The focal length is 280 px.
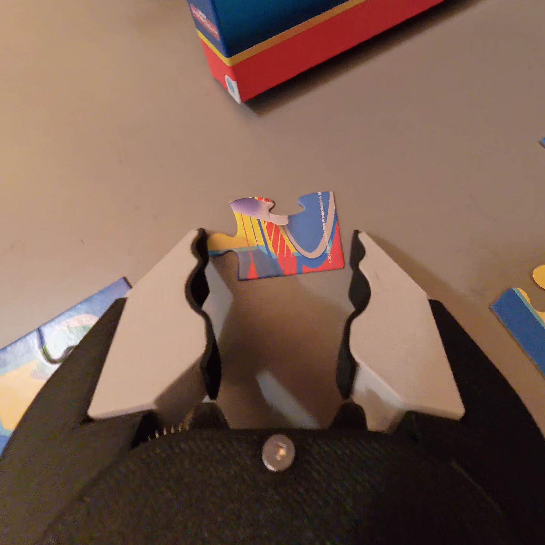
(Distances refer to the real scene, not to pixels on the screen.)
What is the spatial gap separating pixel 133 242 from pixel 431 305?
0.143 m

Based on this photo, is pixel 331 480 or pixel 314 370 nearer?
pixel 331 480

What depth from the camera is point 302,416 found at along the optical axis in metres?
0.136

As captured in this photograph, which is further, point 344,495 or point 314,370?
point 314,370

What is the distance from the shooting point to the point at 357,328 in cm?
7.9

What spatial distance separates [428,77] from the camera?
0.539 feet

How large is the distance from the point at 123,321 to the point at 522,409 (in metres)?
0.103

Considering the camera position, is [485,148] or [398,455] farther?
[485,148]

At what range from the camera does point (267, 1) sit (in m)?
0.118

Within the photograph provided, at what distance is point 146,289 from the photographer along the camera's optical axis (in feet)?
0.312

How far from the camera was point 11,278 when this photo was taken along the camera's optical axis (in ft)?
0.492

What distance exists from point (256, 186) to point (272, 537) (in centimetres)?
14.3

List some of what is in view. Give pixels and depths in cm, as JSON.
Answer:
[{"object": "smooth grey-brown counter", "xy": [95, 132], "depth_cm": 16.3}, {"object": "glossy cardboard puzzle box", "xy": [311, 38], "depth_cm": 14.0}]

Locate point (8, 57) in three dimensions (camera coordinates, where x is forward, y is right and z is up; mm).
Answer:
(172, -160, 131)

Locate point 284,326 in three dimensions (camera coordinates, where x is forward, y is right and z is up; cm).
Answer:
(14.3, 0.7, -2.7)

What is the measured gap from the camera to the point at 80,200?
15.6cm

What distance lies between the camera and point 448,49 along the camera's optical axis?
0.167 metres

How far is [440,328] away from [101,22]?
9.94 inches
